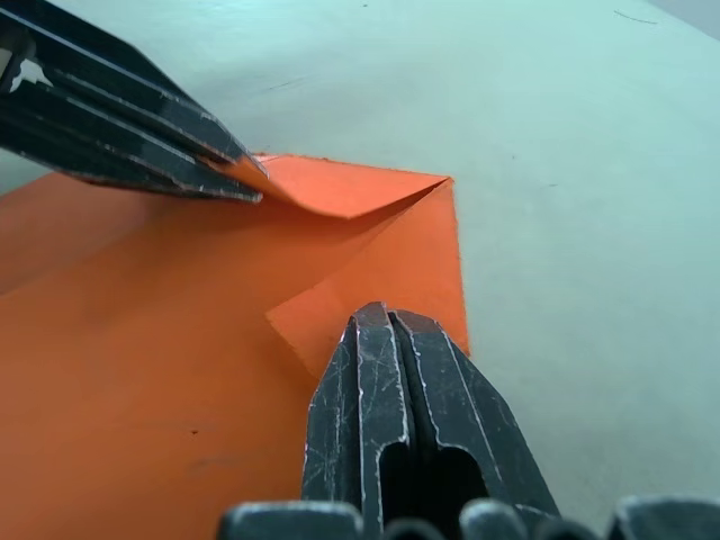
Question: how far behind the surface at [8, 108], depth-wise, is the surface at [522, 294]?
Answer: 0.024 m.

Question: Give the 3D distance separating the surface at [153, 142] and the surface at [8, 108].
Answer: 0.029 m.

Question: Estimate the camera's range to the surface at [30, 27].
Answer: 0.090 m.

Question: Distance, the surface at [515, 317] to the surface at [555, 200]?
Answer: 0.048 m.

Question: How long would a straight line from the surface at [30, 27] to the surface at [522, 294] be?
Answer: 0.128 m.

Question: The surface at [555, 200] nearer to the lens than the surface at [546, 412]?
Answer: No.

